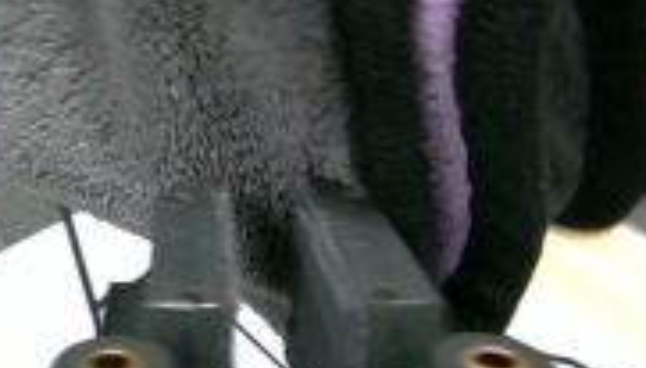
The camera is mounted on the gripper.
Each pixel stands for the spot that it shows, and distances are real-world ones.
1. I want to know how far pixel 508,98 is from pixel 176,273.
52mm
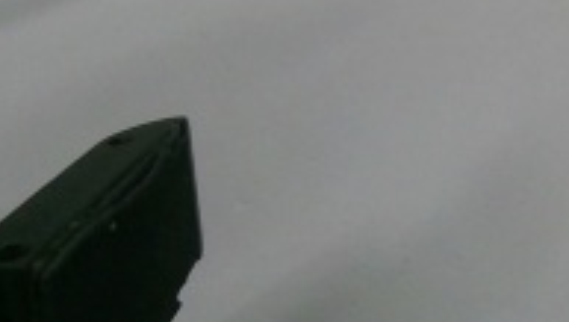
2. I want to know how far pixel 228,205 is from pixel 334,51.
53mm
